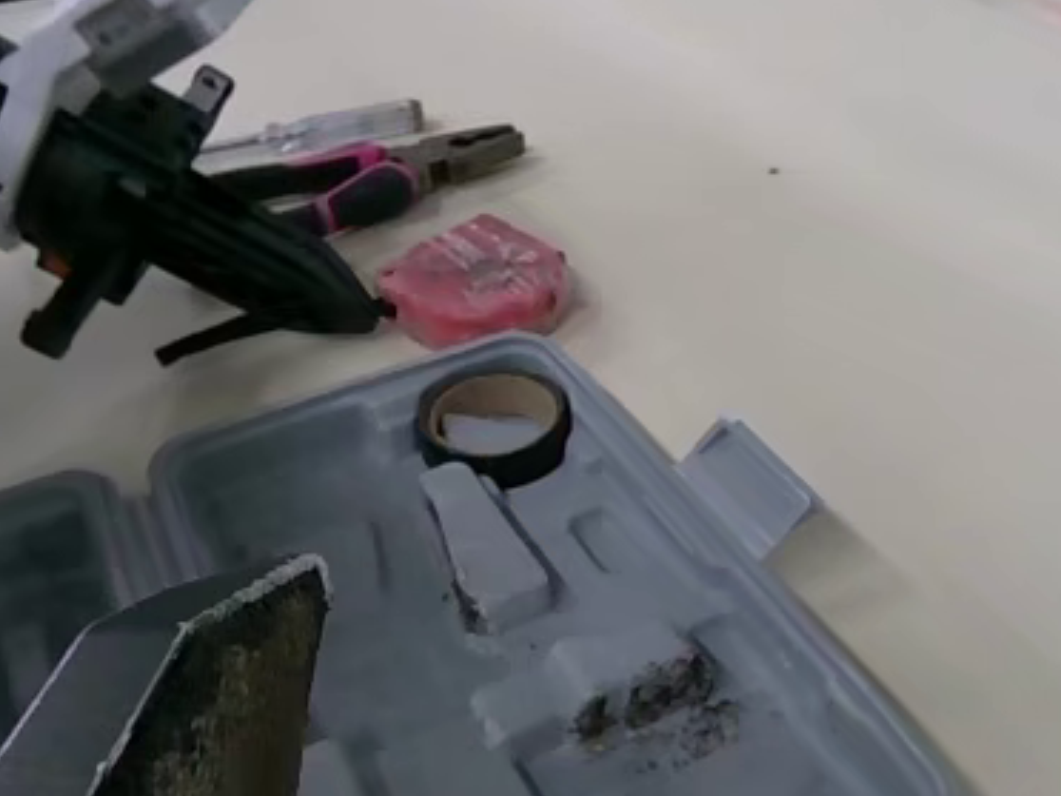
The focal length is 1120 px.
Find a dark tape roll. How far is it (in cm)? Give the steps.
Position in the image: (529, 395)
Opposite edges: (417, 429), (569, 429)
Apparent span = 569 − 417 = 152 px
Real span ≈ 4.2 cm
Distance = focal length × real span / apparent span = 1120 × 4.2 / 152 = 30.9 cm
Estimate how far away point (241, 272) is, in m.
0.353
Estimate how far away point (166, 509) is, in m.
0.279
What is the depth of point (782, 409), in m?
0.319
